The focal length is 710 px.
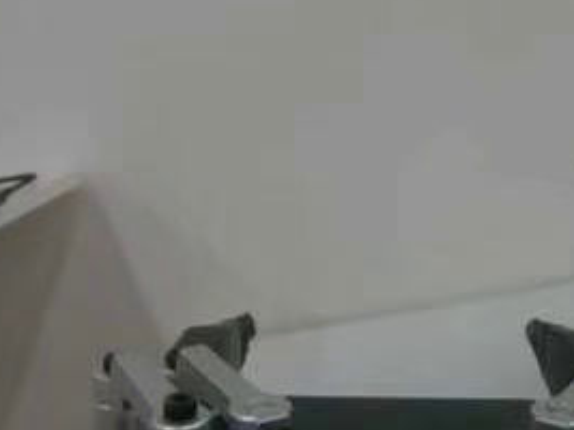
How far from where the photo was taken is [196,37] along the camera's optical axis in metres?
0.712

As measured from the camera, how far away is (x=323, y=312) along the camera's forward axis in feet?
2.468

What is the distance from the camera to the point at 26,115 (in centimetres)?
75.6

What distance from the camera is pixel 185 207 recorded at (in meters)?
0.752

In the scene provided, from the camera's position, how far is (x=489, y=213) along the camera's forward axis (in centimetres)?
70.5

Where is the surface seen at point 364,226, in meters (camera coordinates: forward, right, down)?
(0.728, 0.081, 0.012)

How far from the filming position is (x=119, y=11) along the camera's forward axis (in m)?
0.718

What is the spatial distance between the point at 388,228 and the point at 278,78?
18.9 centimetres

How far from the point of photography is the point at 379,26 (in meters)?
0.682

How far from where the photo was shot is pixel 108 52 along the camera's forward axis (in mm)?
729

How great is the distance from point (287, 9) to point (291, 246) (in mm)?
240

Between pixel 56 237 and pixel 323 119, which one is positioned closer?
pixel 323 119

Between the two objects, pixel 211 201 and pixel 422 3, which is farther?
pixel 211 201

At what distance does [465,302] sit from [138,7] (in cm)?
44.6

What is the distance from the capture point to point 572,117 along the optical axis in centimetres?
67.1

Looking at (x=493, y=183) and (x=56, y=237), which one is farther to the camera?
(x=56, y=237)

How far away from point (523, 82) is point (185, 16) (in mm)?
343

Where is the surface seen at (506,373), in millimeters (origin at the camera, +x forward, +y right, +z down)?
(575, 181, 129)

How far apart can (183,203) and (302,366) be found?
0.209 m

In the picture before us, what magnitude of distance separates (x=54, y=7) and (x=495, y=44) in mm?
444

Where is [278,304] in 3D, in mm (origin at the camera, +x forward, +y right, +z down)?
(760, -7, 92)
